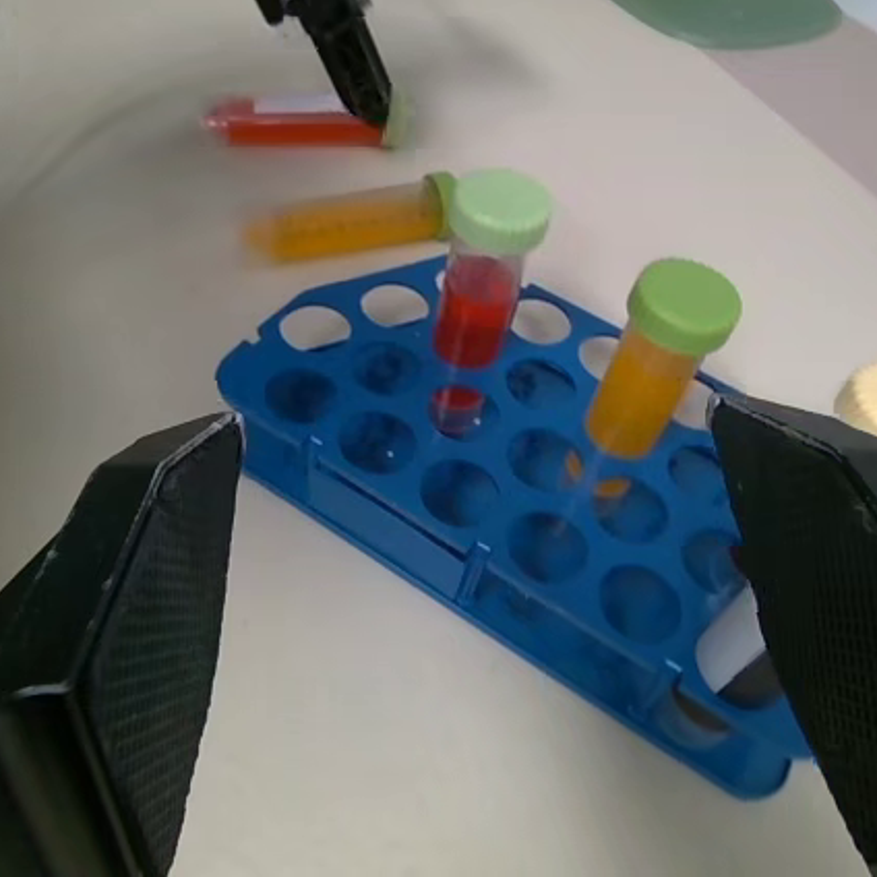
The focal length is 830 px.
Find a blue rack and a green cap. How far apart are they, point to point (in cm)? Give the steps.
Blue rack: pixel (602, 576), depth: about 26.8 cm
Green cap: pixel (685, 307), depth: about 25.2 cm
Gap in the image plane: about 8.9 cm
Depth gap = 26.8 - 25.2 = 1.6 cm
Total distance = sqrt(gap in the image plane^2 + depth gap^2) = sqrt(8.9^2 + 1.6^2) = 9.0 cm
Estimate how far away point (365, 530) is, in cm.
30.1
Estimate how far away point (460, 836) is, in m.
0.252
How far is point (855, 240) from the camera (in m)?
0.482
